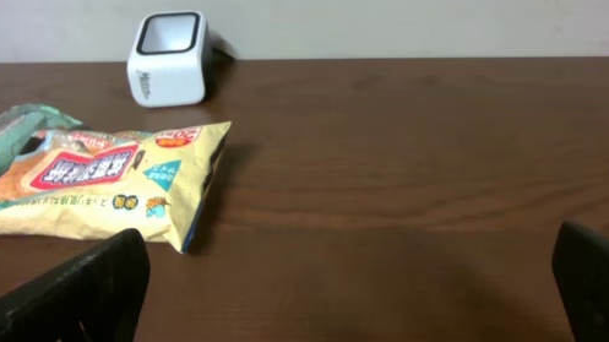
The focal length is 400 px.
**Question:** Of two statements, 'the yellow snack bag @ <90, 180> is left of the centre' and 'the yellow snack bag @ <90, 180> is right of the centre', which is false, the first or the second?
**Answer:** the second

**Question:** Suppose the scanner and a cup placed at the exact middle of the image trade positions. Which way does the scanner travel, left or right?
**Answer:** right

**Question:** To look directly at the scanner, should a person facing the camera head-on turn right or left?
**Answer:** right

